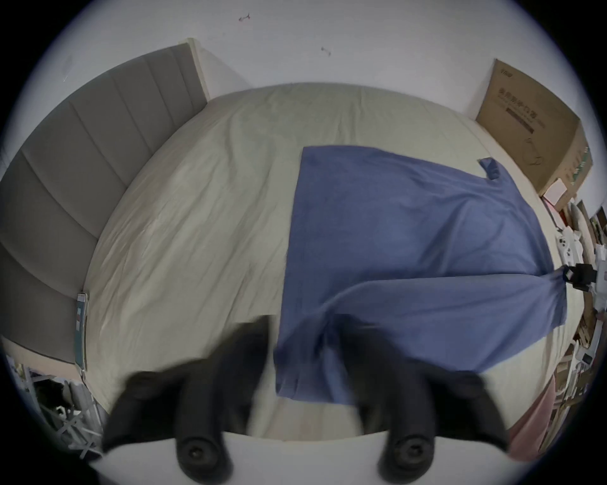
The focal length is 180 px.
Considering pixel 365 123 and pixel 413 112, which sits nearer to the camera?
pixel 365 123

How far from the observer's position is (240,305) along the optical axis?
6.72 inches

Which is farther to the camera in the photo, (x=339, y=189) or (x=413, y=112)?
(x=413, y=112)

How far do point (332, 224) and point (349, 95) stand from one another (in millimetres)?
571

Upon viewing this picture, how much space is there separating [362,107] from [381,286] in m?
0.516

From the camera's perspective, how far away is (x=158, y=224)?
0.232 m

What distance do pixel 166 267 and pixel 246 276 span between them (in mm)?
123

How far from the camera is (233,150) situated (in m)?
0.310

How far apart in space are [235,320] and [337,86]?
861 millimetres

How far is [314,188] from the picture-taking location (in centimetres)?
24.3

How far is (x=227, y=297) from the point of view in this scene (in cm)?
17.5

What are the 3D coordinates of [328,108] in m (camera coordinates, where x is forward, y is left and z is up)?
(0.402, -0.068, 0.373)

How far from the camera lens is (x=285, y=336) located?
149 millimetres

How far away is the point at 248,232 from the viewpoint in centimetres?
21.3

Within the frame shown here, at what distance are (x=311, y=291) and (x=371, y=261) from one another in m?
0.073

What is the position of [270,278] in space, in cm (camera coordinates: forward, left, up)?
(18.4, 3.5, -3.7)

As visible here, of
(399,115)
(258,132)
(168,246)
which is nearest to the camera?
(168,246)

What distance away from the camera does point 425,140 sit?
0.323m

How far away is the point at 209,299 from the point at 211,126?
19.06 inches

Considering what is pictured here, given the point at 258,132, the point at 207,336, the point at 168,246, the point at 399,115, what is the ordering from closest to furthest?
the point at 207,336 < the point at 168,246 < the point at 258,132 < the point at 399,115

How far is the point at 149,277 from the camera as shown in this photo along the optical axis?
189 mm

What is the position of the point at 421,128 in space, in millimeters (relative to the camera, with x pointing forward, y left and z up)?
(358, -324, 315)

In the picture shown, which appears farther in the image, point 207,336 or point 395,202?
point 395,202
